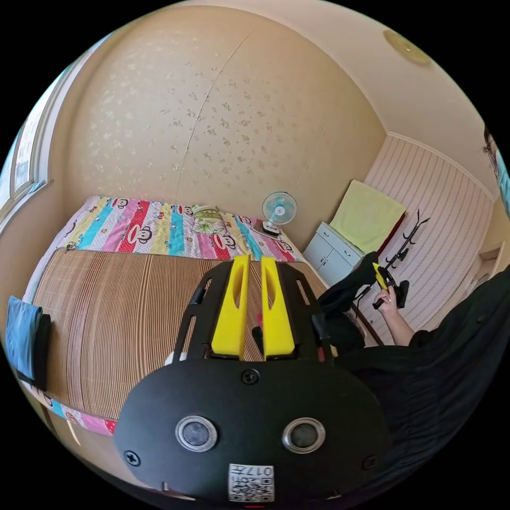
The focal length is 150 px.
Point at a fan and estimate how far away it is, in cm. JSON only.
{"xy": [280, 207], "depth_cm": 129.1}
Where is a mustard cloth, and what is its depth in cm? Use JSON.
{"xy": [365, 217], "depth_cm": 157.9}
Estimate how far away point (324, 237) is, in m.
1.967
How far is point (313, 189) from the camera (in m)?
1.621
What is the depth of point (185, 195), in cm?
112.8
